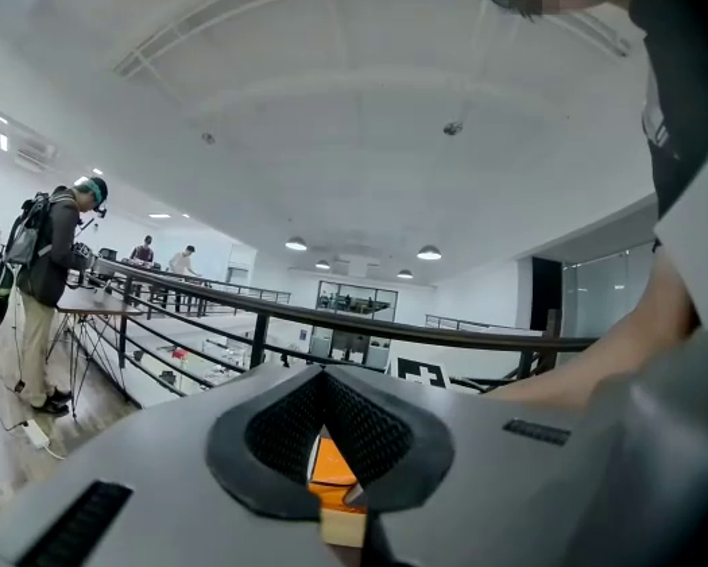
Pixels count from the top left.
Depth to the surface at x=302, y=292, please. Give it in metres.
7.307 metres.

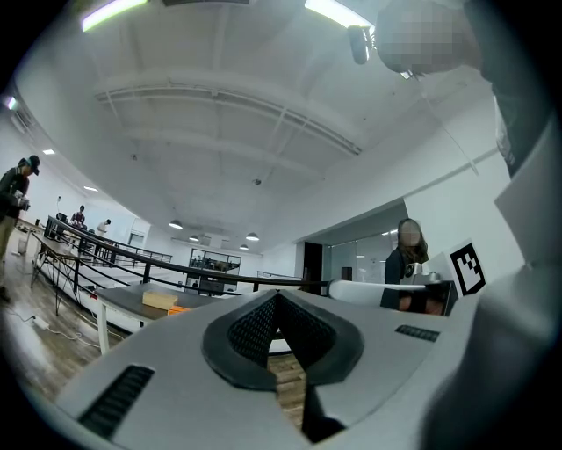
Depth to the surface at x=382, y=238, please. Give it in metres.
3.575 metres.

